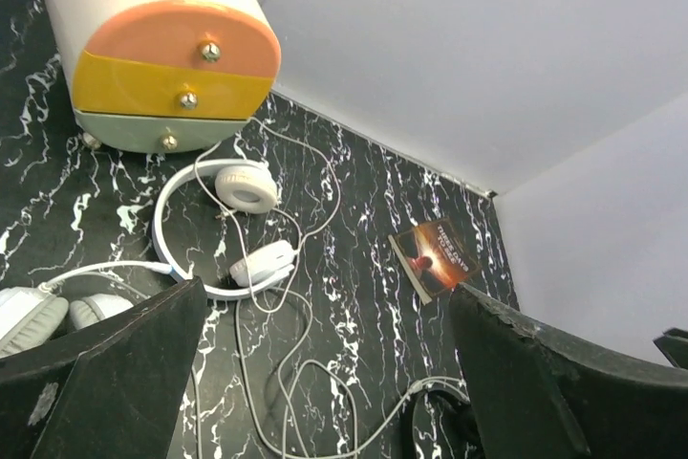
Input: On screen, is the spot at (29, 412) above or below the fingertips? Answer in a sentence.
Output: In the frame, the spot at (29, 412) is below the fingertips.
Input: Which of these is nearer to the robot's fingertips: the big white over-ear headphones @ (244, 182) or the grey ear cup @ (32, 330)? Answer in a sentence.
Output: Pretty sure it's the grey ear cup.
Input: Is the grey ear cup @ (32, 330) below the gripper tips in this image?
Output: Yes.
